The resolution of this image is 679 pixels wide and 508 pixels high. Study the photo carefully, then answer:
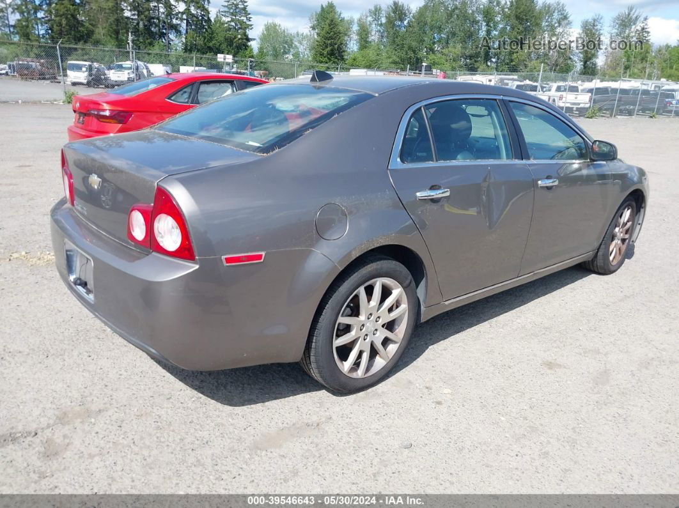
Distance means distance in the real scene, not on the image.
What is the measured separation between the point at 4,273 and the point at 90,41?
270ft

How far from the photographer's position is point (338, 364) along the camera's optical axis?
9.73 ft

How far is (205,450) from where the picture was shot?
259 cm

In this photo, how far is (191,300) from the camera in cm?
241

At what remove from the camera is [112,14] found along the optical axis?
253ft

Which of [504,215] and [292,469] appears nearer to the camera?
[292,469]

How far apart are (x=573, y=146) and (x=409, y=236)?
2.08m

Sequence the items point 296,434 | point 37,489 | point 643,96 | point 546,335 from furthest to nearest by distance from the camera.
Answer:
point 643,96, point 546,335, point 296,434, point 37,489

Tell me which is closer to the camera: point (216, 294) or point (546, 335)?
point (216, 294)

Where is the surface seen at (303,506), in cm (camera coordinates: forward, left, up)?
(231, 14, -101)

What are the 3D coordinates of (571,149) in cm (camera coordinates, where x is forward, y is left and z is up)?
(439, -176, 79)

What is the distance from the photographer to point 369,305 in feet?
9.98

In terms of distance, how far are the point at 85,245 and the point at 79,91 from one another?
26473mm

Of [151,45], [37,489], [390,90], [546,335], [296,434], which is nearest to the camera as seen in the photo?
[37,489]

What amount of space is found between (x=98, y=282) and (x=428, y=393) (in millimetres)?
1791

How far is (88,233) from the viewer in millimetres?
2922

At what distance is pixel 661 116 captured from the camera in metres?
33.9

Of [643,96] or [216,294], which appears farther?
[643,96]

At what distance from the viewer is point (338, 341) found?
294cm

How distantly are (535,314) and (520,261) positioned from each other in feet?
1.91

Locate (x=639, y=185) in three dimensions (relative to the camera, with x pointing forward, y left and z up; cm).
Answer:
(516, -267, 61)

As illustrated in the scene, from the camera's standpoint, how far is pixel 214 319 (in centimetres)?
247

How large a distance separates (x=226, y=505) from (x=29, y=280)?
2.83 metres
